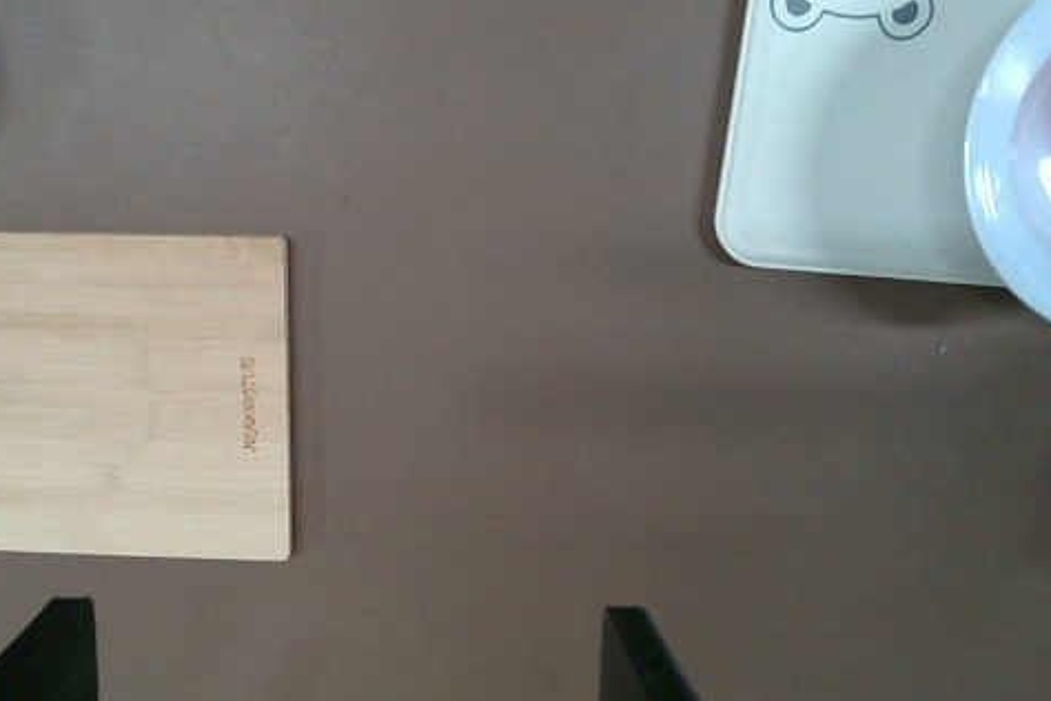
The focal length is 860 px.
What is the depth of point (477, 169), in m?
0.582
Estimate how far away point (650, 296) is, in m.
0.598
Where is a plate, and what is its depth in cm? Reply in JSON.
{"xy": [1034, 165], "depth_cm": 56.5}
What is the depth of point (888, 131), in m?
0.567
